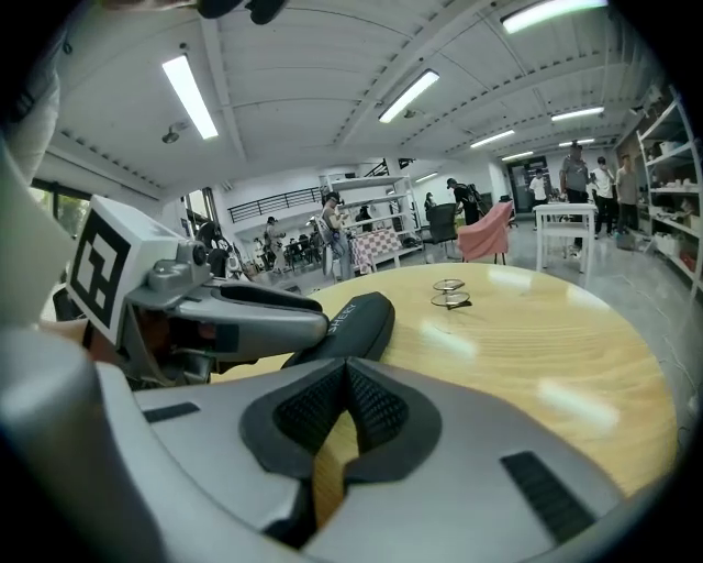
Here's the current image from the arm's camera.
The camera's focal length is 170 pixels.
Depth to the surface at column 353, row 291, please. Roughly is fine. around 39 centimetres
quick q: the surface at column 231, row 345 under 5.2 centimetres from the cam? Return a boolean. false
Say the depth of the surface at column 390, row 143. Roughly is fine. around 347 centimetres
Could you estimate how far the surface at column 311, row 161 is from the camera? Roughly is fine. around 322 centimetres
